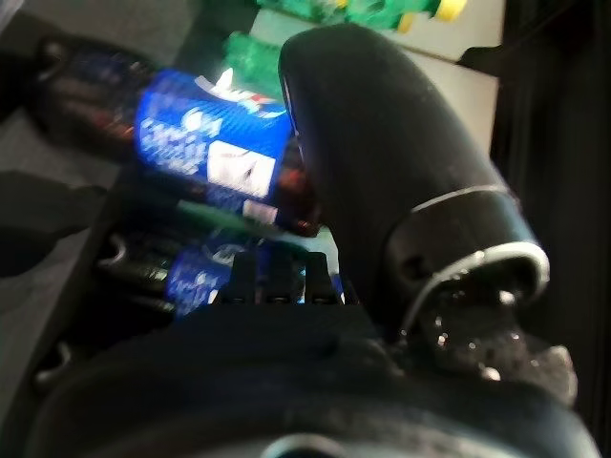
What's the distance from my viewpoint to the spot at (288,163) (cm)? Estimated at 14.1 centimeters.
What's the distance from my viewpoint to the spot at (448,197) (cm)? Estimated at 8.6 centimeters.
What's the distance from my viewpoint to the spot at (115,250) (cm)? Estimated at 24.4 centimeters.
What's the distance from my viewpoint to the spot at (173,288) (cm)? Estimated at 24.3 centimeters.
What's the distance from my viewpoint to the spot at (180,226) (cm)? Estimated at 25.9 centimeters.
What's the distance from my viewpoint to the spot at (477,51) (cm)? Estimated at 45.2 centimeters.
